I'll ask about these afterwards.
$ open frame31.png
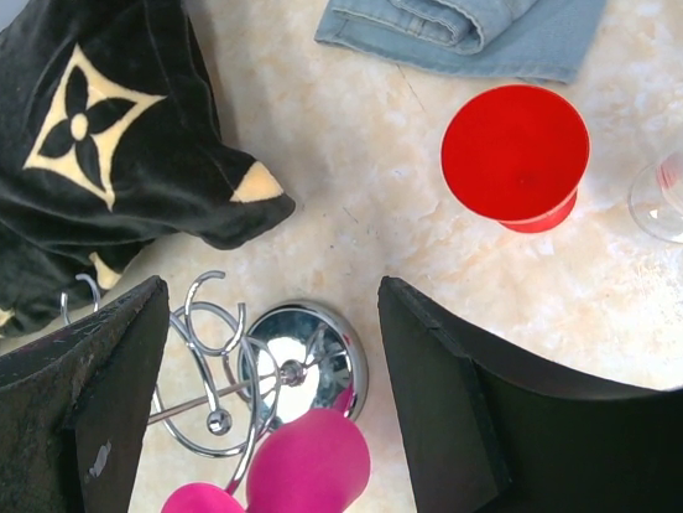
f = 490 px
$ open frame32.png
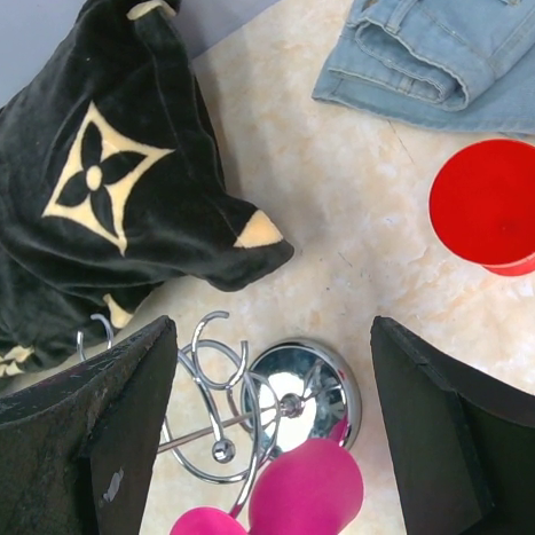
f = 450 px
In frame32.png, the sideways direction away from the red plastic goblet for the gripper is left.
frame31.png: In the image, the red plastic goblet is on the right.
